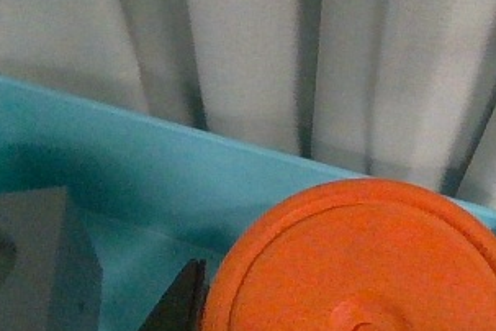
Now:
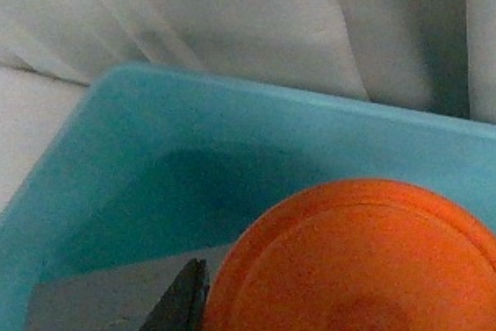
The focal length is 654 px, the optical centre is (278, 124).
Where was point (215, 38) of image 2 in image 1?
[55, 70]
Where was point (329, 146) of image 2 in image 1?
[116, 143]
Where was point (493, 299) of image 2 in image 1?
moved
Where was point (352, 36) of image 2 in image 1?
[142, 81]
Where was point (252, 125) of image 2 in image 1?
[70, 126]
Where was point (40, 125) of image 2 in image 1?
out of view
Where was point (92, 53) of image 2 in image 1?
out of view
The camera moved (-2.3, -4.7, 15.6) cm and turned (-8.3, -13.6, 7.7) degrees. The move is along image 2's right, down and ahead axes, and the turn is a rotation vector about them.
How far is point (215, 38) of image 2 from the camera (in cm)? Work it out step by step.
Match in image 1: (55, 70)
Lens distortion: small
Without the rotation = (55, 70) rotated by (8.3, 13.6, -7.7) degrees = (204, -3)
Disparity in y = -3 - 38 = -41 px
Pixels from centre = -3 - 124 = -127 px
Depth = (focal length × move down - pixels from centre × move ahead) / disparity = (654 × (-4.7) - (-127) × 15.6) / (-41) = (-3073.8 - (-1981.2)) / (-41) = -1092.6 / (-41) = 26.6 cm
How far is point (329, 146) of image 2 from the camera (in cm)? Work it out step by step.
Match in image 1: (116, 143)
Lens distortion: small
Without the rotation = (116, 143) rotated by (8.3, 13.6, -7.7) degrees = (271, 59)
Disparity in y = 59 - 146 = -87 px
Pixels from centre = 59 - 124 = -65 px
Depth = (focal length × move down - pixels from centre × move ahead) / disparity = (654 × (-4.7) - (-65) × 15.6) / (-87) = (-3073.8 - (-1014)) / (-87) = -2059.8 / (-87) = 23.7 cm
